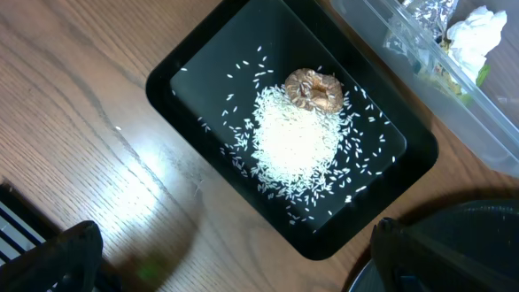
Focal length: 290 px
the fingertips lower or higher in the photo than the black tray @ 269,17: lower
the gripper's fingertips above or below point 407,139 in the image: below
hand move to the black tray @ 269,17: 3.5 cm to the right; 4.8 cm up; 26.5 cm forward
